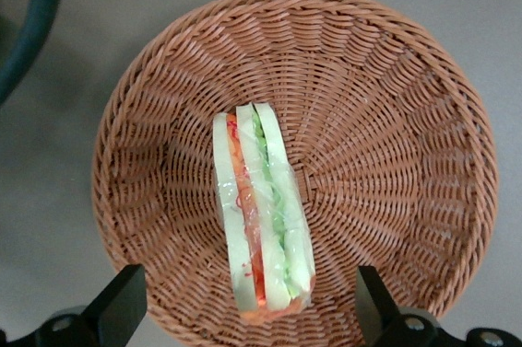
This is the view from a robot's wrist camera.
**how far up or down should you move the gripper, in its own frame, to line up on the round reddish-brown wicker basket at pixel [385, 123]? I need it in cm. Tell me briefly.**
It's 5.7 cm up in the gripper's frame.

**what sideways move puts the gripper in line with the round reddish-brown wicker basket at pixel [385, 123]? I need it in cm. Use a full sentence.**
Measured left/right from the fingertips, the round reddish-brown wicker basket at pixel [385, 123] sits 9.7 cm right.

